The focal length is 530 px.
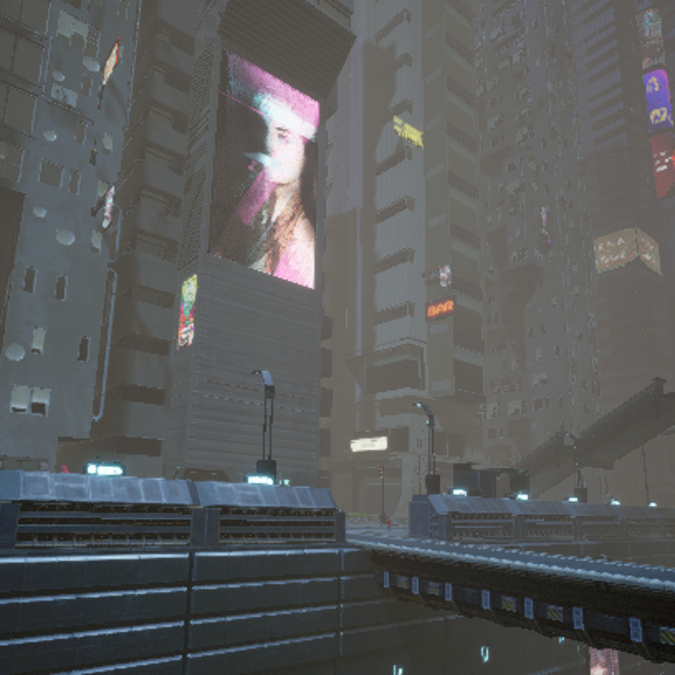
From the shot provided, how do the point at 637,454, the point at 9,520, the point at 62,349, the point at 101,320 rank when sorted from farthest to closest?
the point at 637,454, the point at 101,320, the point at 62,349, the point at 9,520

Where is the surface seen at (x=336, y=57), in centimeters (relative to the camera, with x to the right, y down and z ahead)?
(-40, -1937, 3956)

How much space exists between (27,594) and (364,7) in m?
79.1

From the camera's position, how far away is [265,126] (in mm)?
47729

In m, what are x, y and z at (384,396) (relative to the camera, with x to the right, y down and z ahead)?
(4.60, 6.39, 56.00)

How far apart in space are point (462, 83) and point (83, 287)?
183 ft

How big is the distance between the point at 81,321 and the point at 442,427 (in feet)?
130

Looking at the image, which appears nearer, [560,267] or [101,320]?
[101,320]

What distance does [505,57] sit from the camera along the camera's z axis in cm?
8176

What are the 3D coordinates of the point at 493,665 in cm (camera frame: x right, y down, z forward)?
(690, 1478, 2350)

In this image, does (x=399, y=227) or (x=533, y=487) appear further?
(x=399, y=227)

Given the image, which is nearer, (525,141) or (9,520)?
(9,520)

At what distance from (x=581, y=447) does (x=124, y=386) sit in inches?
1259

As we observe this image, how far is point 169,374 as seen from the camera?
30.6 m

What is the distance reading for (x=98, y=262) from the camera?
27.6 metres

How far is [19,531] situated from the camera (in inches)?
480

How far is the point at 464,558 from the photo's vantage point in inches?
643

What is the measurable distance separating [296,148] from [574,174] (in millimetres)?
48153

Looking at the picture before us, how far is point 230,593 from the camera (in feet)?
50.4

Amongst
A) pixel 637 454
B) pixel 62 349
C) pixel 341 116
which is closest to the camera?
pixel 62 349

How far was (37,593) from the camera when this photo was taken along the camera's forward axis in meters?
11.9

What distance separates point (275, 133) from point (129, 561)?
1675 inches

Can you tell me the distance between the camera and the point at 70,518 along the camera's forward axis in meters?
13.3
